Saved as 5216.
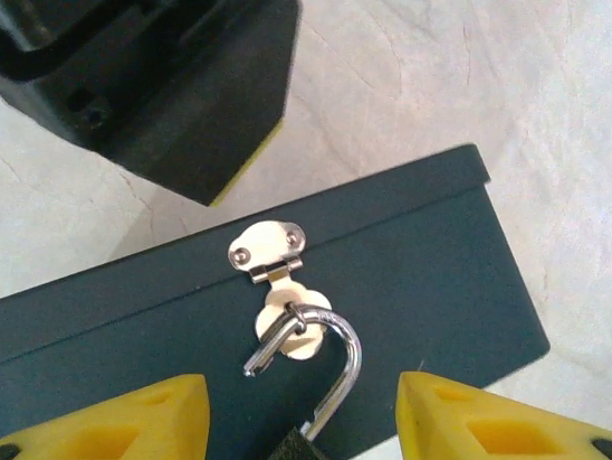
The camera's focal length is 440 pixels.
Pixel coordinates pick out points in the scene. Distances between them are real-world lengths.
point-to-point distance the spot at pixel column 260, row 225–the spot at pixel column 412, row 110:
0.210 meters.
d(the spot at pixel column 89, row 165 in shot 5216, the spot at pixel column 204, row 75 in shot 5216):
0.183 meters.
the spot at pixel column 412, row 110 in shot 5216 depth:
0.301 meters.
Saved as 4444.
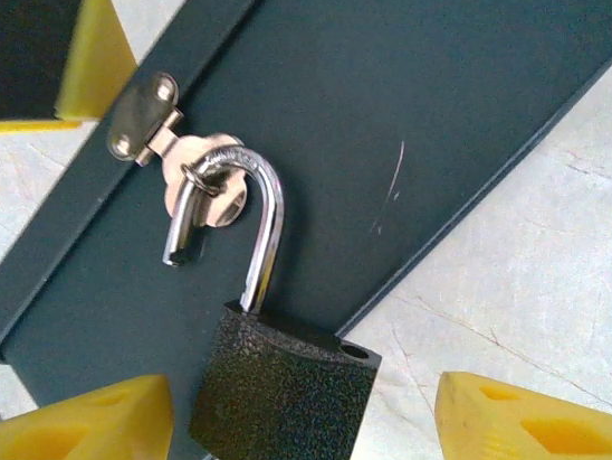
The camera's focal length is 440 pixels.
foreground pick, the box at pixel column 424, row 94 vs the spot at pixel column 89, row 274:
The box at pixel column 424, row 94.
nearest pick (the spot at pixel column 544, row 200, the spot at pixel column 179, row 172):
The spot at pixel column 179, row 172.
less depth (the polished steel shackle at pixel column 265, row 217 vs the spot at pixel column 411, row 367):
The polished steel shackle at pixel column 265, row 217.
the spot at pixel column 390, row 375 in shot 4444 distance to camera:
0.206 meters.
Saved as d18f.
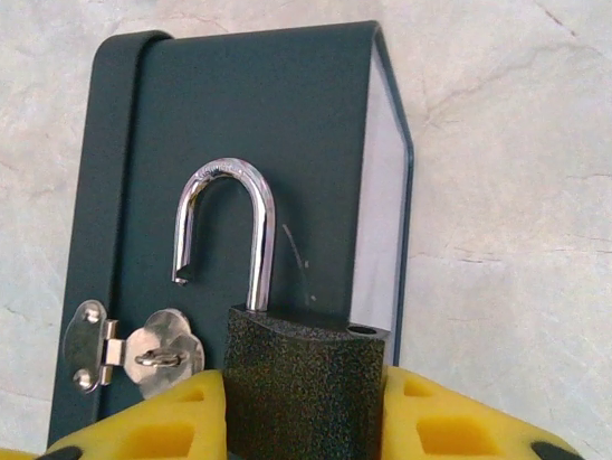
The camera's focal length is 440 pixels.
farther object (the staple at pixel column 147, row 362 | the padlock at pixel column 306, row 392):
The staple.
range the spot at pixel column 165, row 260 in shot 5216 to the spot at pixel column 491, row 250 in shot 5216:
0.105 meters.
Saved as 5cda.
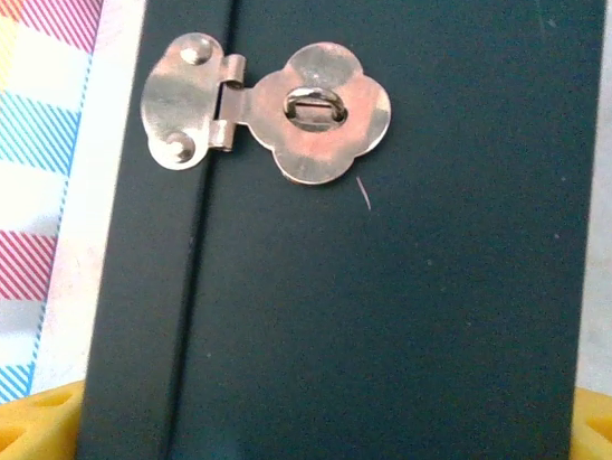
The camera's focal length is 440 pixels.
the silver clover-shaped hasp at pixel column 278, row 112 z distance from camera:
0.076 meters.
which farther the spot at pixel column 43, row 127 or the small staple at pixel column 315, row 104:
The spot at pixel column 43, row 127.
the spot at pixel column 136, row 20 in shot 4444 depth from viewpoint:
0.267 meters.
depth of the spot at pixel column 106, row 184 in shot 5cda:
0.447 meters.
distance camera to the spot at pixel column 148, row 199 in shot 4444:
0.102 meters.
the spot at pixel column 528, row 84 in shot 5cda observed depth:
0.072 meters.
